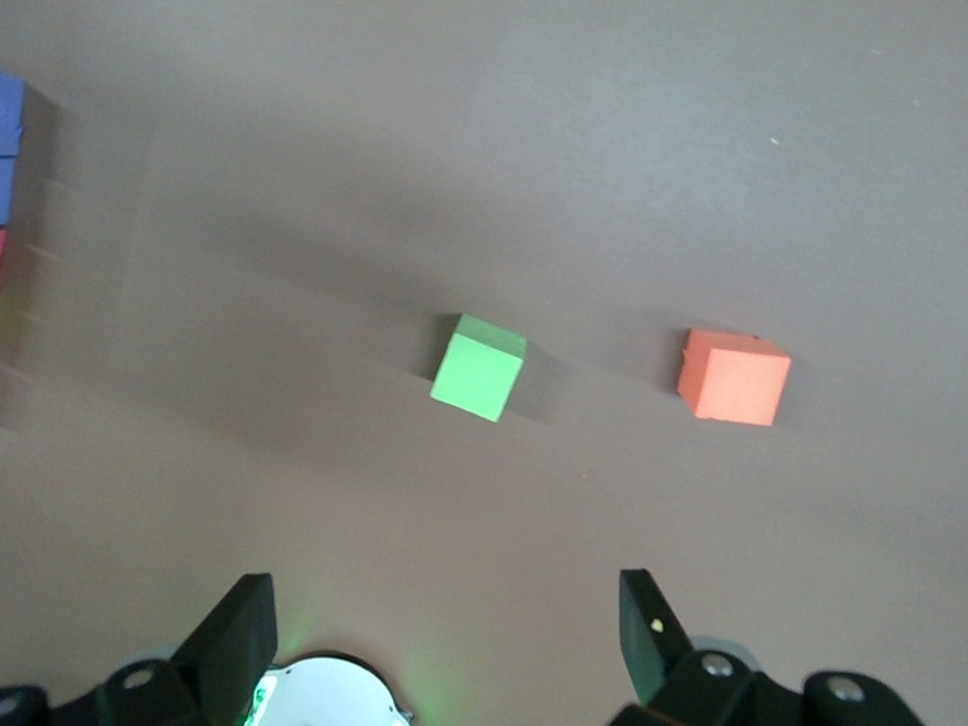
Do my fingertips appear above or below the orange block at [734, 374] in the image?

below

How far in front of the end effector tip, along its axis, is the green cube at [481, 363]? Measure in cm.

31.0 cm

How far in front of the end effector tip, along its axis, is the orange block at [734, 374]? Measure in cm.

29.2 cm

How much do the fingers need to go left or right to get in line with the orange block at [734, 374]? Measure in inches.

right by 8.1 in

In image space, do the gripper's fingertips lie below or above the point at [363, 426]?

below

